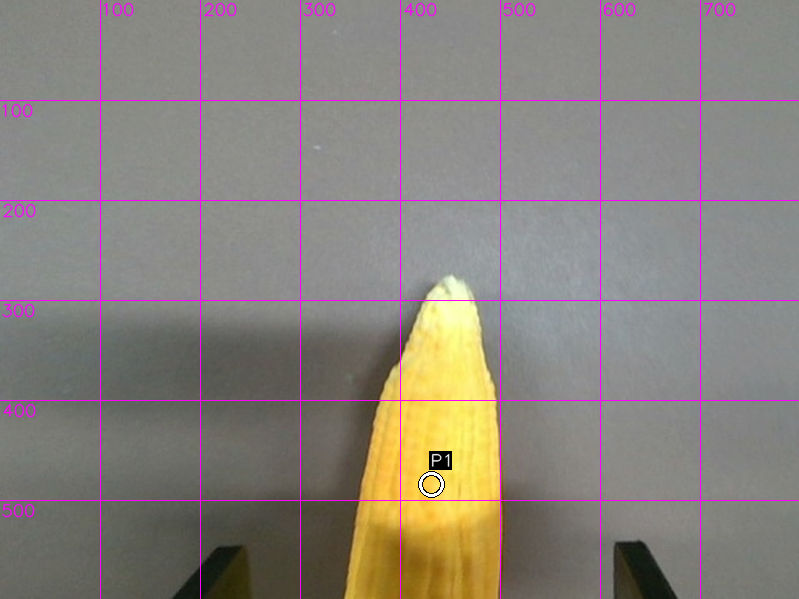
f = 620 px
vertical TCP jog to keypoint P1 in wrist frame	1.4 centimeters up
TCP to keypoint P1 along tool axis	1.3 centimeters
